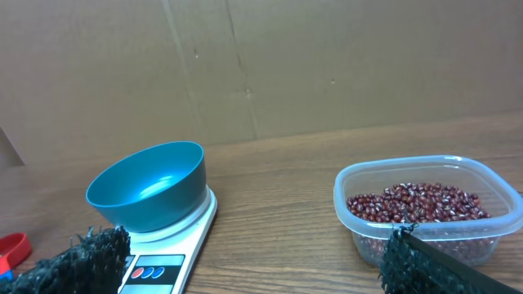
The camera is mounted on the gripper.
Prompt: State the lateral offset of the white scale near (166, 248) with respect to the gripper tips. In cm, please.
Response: left: 12.1 centimetres

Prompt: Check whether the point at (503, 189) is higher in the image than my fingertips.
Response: yes

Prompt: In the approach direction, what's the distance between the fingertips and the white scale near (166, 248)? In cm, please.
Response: 18.3 centimetres

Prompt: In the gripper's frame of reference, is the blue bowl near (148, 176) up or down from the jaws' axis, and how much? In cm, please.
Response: down: 16.3 centimetres

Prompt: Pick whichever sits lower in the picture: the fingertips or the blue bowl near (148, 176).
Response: the fingertips

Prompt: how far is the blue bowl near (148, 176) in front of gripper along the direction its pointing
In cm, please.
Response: 31.4 centimetres

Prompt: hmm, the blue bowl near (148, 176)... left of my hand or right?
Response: left

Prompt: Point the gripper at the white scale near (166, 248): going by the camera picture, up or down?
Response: down

